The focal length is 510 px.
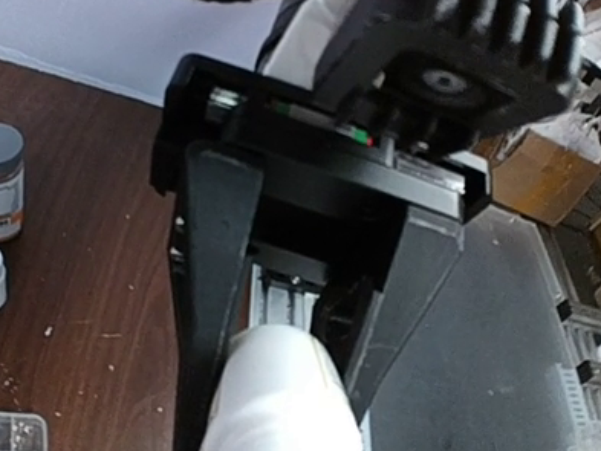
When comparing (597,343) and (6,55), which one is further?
(597,343)

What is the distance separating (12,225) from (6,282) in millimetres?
54

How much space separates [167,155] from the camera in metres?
0.151

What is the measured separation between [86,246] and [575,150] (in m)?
0.765

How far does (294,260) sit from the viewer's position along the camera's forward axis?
0.174 m

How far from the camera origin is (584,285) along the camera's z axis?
2.451 meters

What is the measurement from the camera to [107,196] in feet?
1.742

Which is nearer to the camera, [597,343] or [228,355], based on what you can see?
[228,355]

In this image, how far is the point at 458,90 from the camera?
81 millimetres

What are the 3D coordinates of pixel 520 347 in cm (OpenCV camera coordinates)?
(30.4, 16.7, 65.3)

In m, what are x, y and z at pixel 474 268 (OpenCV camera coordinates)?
(0.255, 0.062, 0.724)

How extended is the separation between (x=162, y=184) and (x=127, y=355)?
31.0 centimetres

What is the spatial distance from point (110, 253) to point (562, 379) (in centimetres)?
61.1

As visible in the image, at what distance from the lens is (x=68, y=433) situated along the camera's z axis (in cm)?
35.6

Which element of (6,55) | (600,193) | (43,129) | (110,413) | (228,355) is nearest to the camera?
(228,355)

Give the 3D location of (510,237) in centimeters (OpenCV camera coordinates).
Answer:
(35.6, 2.0, 82.8)

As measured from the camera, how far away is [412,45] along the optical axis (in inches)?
2.75

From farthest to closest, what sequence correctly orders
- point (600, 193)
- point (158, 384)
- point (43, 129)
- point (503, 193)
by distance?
point (600, 193) > point (503, 193) > point (43, 129) > point (158, 384)

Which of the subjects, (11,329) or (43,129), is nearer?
(11,329)

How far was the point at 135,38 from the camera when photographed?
2.176 ft

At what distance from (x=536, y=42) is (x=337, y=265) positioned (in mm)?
118

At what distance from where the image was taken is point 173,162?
153mm

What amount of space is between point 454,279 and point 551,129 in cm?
31.6
